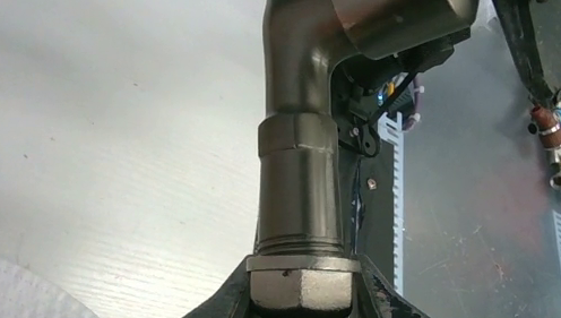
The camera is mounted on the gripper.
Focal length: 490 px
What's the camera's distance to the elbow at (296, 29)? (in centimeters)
12.4 cm
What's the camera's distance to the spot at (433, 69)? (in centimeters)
64.7 cm
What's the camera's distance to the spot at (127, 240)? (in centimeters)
33.4 cm
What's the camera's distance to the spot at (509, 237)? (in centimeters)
61.5 cm
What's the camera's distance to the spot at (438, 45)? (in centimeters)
42.7 cm
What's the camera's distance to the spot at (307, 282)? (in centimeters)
10.4 cm
